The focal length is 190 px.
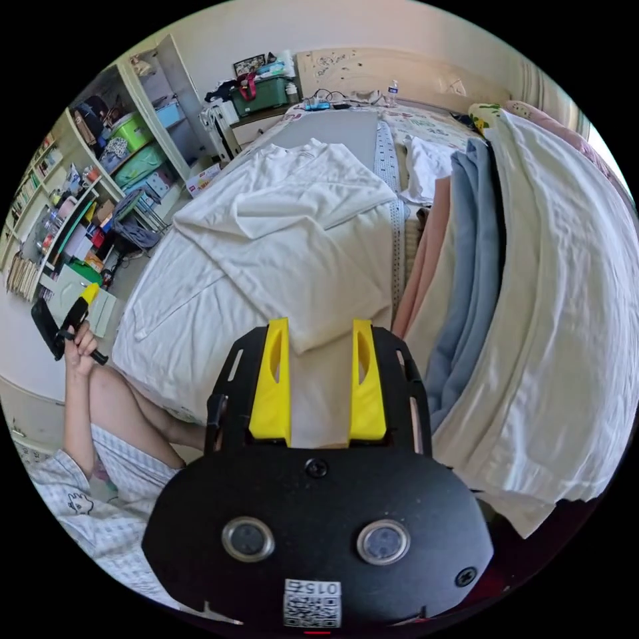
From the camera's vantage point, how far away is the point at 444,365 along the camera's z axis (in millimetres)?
154

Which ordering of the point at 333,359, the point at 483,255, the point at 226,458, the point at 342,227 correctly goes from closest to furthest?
the point at 226,458 → the point at 483,255 → the point at 333,359 → the point at 342,227

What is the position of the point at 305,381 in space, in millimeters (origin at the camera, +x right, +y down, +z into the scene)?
(-20, 66, 223)

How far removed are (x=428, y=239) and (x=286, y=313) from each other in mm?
227

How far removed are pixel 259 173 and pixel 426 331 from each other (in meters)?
0.605

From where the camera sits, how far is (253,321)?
0.855 feet

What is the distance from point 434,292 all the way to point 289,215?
295 millimetres

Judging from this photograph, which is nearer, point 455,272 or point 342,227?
point 455,272

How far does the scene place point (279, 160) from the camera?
0.461 meters

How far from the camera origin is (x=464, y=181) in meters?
0.162

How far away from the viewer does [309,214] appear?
12.68 inches

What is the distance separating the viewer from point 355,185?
1.122 feet

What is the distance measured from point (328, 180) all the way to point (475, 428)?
508 mm

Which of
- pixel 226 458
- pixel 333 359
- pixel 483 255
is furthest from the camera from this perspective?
pixel 333 359

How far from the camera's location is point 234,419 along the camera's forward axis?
0.062 meters

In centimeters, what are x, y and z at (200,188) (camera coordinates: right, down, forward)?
(-132.7, -149.1, 147.3)

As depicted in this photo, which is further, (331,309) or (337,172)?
(337,172)

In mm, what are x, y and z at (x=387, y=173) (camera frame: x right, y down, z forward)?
(174, -403, 385)

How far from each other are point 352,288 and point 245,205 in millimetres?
339

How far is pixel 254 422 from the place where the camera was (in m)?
0.062

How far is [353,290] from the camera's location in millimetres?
253

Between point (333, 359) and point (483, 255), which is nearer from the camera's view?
point (483, 255)
